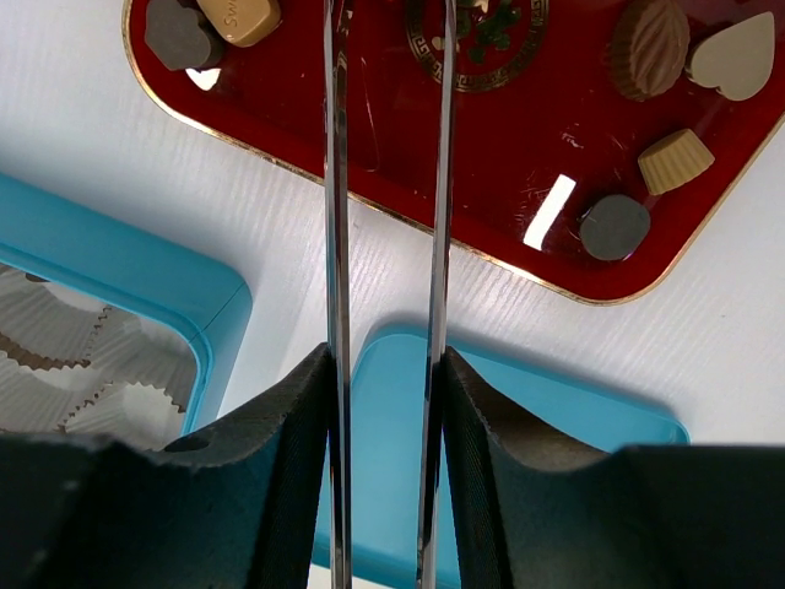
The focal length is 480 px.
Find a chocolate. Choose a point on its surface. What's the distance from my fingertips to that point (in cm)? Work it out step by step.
Where the fingertips would meet: at (385, 352), depth ≈ 14.9 cm
Chocolate: at (672, 160), depth ≈ 18.8 cm
Forward = object depth - fingertip depth = 18.8 - 14.9 = 3.9 cm
Right of the fingertips ≈ 11.2 cm
Down from the fingertips ≈ -7.1 cm
Total distance = sqrt(forward^2 + right^2 + down^2) = sqrt(3.9^2 + 11.2^2 + (-7.1)^2) = 13.8 cm
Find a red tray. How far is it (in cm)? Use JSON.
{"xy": [540, 123], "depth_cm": 19.9}
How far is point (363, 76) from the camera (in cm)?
19.5
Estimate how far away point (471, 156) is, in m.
0.206
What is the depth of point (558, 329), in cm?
24.0
